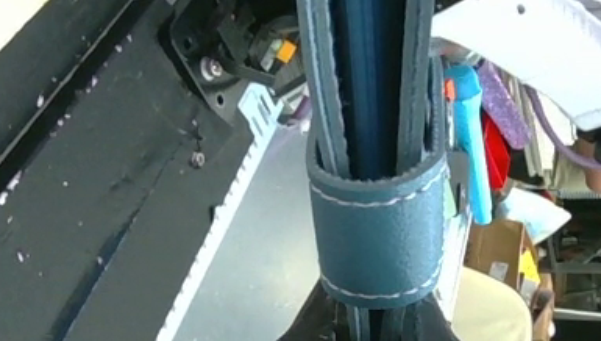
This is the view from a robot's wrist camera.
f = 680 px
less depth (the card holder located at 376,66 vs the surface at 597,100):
the card holder located at 376,66
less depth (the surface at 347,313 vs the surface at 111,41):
the surface at 347,313
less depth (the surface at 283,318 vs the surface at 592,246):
the surface at 283,318
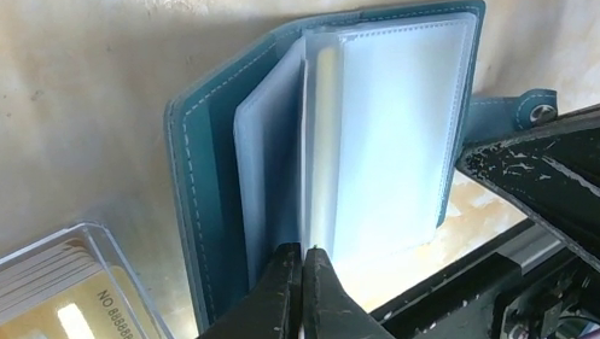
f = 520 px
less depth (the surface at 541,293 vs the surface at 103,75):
the surface at 103,75
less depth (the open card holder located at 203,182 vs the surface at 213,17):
the open card holder located at 203,182
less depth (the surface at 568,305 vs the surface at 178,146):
the surface at 178,146
